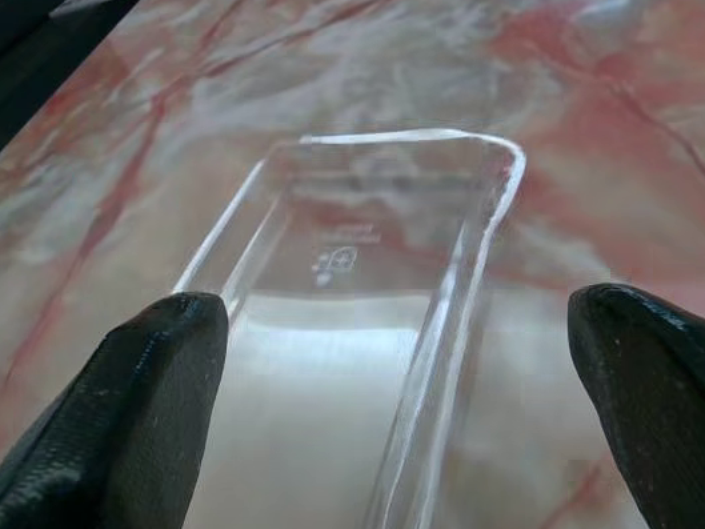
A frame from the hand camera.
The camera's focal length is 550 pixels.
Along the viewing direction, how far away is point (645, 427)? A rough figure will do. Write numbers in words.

eight centimetres

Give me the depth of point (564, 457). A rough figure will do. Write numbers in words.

thirteen centimetres

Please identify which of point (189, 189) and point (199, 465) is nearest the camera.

point (199, 465)

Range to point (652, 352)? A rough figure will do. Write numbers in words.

seven centimetres

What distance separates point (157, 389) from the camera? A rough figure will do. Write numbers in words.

seven centimetres

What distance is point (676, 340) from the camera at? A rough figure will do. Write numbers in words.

seven centimetres

